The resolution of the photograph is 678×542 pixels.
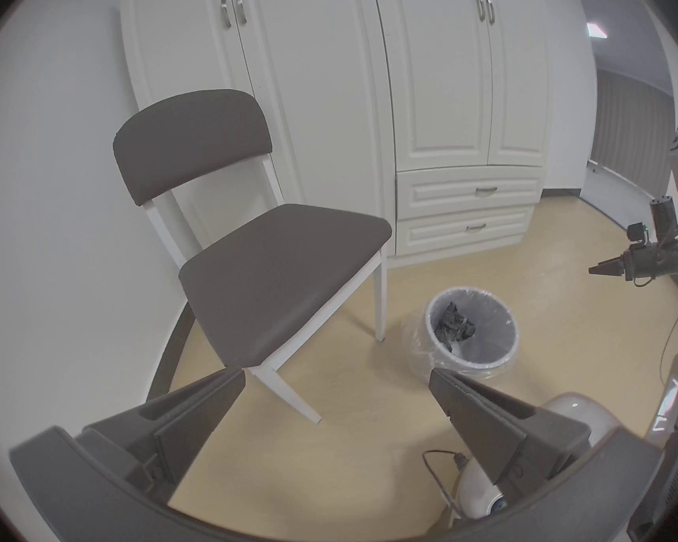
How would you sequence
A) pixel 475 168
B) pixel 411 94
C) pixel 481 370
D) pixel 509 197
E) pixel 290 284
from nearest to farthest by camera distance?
pixel 290 284 → pixel 481 370 → pixel 411 94 → pixel 475 168 → pixel 509 197

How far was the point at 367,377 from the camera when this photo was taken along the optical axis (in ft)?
1.925

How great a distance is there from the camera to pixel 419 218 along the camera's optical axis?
0.776m

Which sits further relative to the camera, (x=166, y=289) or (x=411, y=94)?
(x=166, y=289)

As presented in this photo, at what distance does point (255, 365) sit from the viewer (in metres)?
0.226

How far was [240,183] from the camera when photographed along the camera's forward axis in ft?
2.018

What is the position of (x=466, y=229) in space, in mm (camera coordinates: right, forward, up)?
(585, 837, 188)

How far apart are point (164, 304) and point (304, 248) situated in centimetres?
77.4

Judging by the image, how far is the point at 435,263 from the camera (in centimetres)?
93.7

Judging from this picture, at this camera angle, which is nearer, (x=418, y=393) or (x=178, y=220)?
(x=418, y=393)

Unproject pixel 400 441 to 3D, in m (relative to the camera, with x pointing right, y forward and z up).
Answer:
(0.163, 0.430, -0.448)

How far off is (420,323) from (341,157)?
0.544 meters

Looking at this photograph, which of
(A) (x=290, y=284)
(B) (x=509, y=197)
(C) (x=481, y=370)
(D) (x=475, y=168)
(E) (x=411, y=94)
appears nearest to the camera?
(A) (x=290, y=284)

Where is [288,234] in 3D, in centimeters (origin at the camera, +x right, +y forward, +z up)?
(-10.8, 42.5, 7.8)

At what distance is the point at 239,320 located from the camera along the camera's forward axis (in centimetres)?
25.7

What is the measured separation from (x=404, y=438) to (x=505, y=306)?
1.408ft

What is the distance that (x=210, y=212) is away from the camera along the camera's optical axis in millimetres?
659

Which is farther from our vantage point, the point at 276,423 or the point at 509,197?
the point at 509,197

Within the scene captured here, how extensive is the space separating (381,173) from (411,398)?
0.721 metres

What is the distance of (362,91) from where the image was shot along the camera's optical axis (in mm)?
481

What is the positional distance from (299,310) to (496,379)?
2.134 ft

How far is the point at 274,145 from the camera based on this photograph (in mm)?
557

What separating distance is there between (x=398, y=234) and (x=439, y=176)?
0.277m
